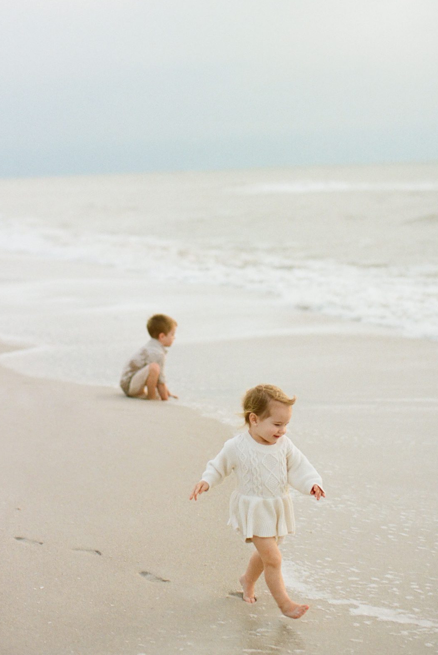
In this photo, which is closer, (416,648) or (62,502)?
(416,648)

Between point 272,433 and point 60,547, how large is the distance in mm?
1130

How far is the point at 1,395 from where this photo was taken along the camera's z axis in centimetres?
558

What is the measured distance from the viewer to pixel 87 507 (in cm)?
373

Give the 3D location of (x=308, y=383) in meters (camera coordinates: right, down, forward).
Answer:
(0.73, 0.46, 6.12)

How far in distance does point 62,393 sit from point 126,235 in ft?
54.8

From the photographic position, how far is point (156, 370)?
18.5ft

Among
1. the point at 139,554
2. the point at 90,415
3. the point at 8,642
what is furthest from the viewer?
the point at 90,415

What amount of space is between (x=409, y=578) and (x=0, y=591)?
5.52 feet

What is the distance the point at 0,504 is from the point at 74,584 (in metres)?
0.86

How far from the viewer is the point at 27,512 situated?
3635 millimetres

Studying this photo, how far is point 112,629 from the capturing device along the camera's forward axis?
9.00 ft

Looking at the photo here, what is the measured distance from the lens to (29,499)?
378 cm

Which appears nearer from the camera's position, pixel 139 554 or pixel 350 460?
pixel 139 554

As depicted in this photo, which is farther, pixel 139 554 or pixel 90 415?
pixel 90 415

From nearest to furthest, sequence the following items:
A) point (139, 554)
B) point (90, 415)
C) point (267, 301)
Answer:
point (139, 554)
point (90, 415)
point (267, 301)

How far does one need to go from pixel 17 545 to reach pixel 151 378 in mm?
2454

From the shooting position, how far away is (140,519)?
3.60 metres

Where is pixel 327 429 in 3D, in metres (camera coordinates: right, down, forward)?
(0.73, 0.68, 5.03)

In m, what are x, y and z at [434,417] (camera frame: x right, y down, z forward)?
(1.51, 0.63, 5.26)

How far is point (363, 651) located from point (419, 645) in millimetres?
217

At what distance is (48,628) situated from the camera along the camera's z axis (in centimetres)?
273

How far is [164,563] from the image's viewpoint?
10.5 feet
